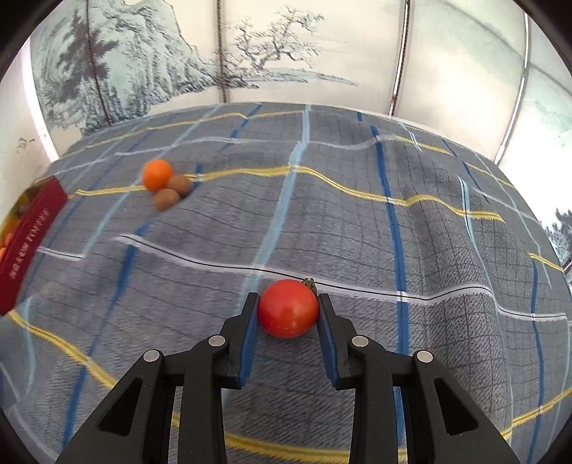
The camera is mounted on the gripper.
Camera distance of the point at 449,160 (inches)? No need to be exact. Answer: 11in
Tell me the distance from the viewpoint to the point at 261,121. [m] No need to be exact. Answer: 0.33m
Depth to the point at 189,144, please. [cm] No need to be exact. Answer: 28cm
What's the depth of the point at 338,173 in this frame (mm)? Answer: 229mm
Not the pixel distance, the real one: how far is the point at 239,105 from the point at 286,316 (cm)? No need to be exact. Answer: 48cm
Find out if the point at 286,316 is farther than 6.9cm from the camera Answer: Yes
